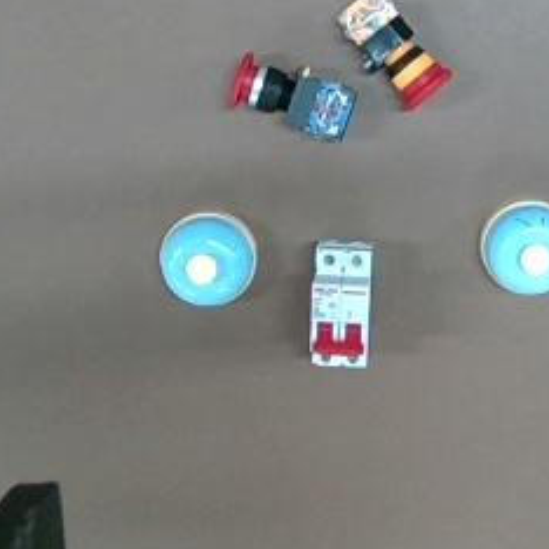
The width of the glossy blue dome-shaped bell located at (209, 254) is 62 millimetres.
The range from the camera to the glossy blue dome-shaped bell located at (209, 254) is 580 millimetres.
